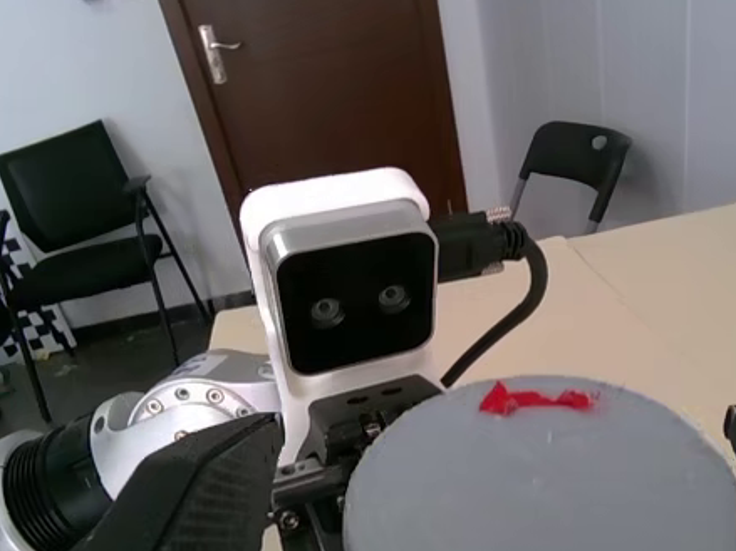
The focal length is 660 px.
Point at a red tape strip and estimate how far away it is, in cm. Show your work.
Location: (502, 402)
Endpoints: (486, 397), (589, 408)
Span in the image = √((589 − 486)² + (408 − 397)²) = 104 px
True span ≈ 1.4 cm
Depth = focal length × true span / span in the image = 660 × 1.4 / 104 = 8.9 cm
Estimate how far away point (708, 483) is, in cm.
7.9
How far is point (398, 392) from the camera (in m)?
0.193
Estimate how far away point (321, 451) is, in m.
0.176
